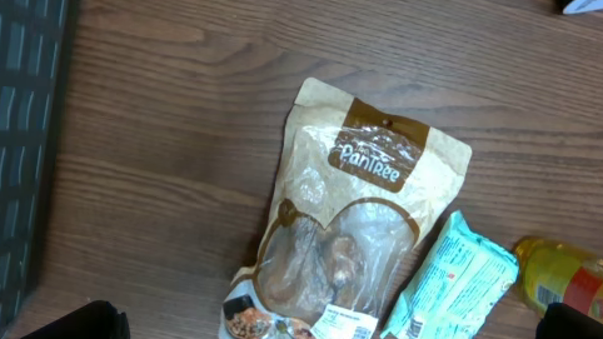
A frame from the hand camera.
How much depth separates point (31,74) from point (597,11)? 0.081 m
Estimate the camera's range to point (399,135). 0.331 m
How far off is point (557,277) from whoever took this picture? 0.295 m
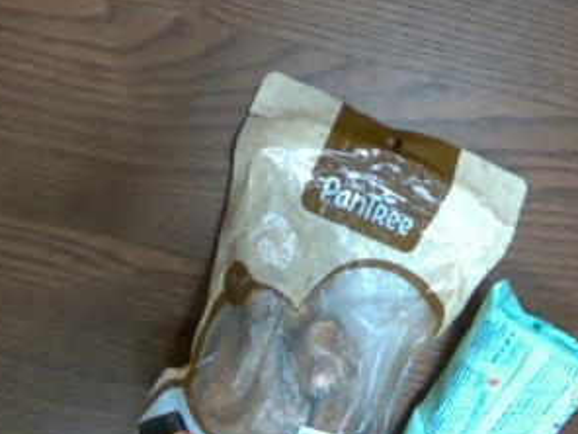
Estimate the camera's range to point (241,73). 0.343 m
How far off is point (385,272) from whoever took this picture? 0.340 m
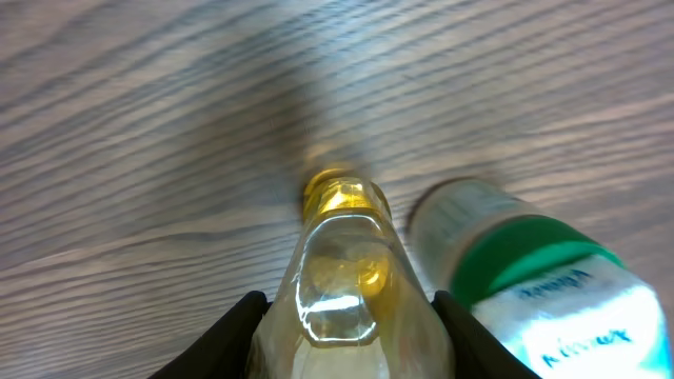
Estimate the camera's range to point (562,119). 0.197 m
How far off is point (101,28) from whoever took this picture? 0.158 m
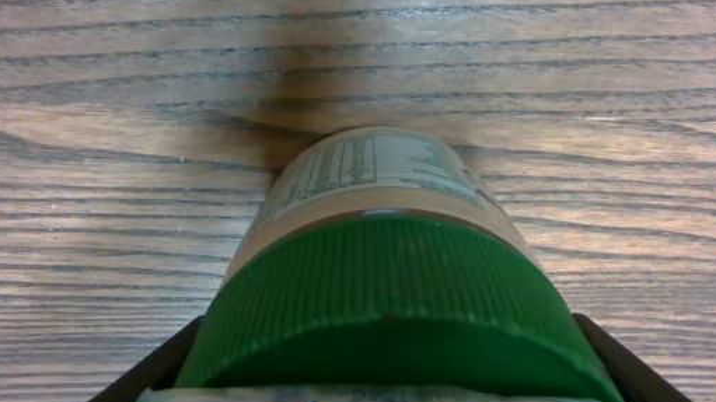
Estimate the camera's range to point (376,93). 0.126 m
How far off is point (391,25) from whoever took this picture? 0.120 m
